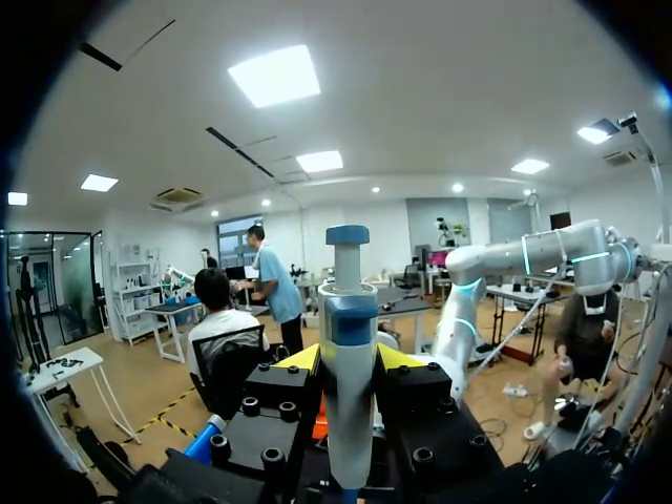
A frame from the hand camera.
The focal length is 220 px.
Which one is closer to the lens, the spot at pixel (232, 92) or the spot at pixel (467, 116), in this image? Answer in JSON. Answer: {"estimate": "spot at pixel (232, 92)"}
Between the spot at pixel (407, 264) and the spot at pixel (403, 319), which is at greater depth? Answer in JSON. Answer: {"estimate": "spot at pixel (407, 264)"}
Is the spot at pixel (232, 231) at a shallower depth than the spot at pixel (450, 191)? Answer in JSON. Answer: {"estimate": false}
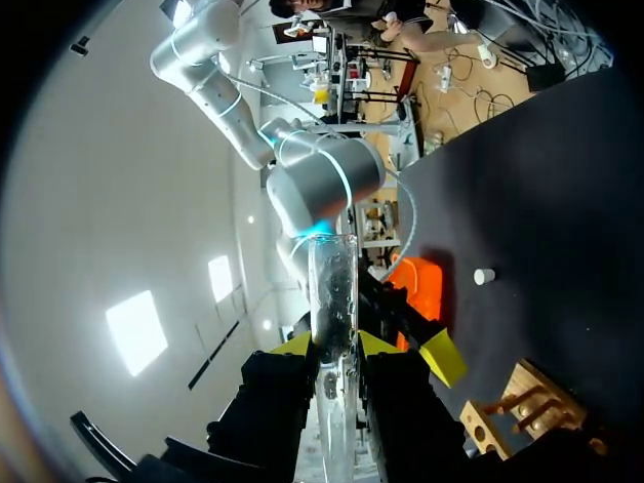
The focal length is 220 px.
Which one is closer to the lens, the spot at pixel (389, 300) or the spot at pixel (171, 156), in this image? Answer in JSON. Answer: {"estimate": "spot at pixel (389, 300)"}
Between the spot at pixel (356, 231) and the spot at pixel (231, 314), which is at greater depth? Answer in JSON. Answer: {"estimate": "spot at pixel (231, 314)"}
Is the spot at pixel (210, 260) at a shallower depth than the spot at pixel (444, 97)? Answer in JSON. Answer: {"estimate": false}
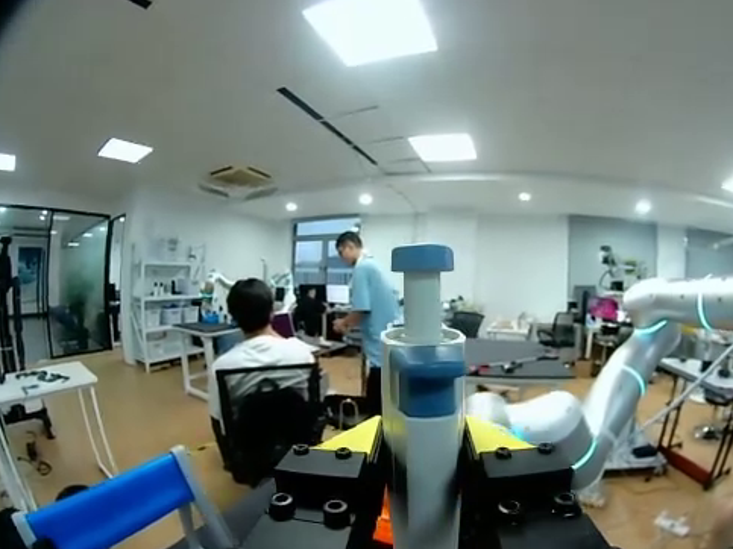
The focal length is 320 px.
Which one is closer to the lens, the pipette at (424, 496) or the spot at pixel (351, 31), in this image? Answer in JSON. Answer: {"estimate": "pipette at (424, 496)"}
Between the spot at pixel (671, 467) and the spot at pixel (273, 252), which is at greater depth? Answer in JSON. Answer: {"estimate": "spot at pixel (273, 252)"}
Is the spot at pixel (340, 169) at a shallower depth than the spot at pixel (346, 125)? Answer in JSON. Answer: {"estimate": false}
